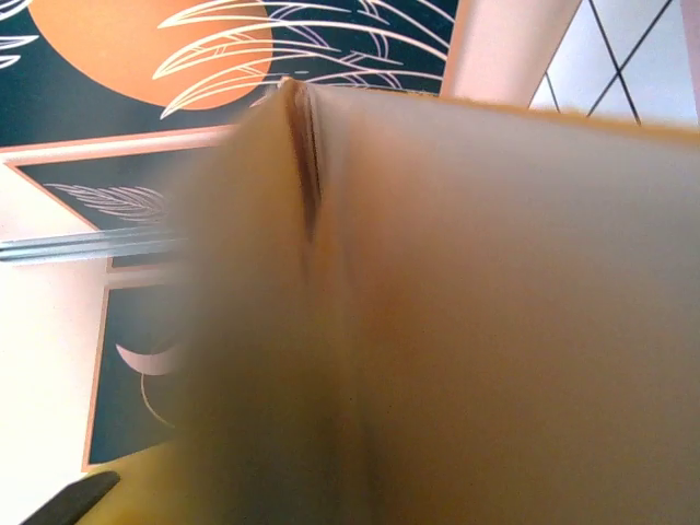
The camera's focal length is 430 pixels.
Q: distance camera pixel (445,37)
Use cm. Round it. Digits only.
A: 48
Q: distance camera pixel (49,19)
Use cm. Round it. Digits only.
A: 43
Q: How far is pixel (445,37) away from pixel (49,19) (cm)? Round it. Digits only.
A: 41
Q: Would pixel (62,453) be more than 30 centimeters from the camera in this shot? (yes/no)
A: yes
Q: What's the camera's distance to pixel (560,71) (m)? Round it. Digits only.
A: 0.47
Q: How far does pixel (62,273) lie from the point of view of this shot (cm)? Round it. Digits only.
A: 84
